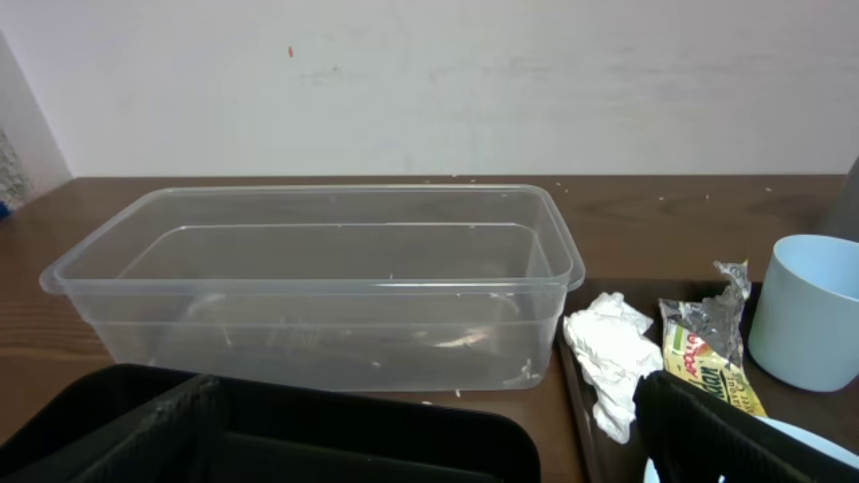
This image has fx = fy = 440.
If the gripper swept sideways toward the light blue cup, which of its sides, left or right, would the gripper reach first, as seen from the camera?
Left
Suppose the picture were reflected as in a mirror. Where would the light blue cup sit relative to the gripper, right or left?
Left
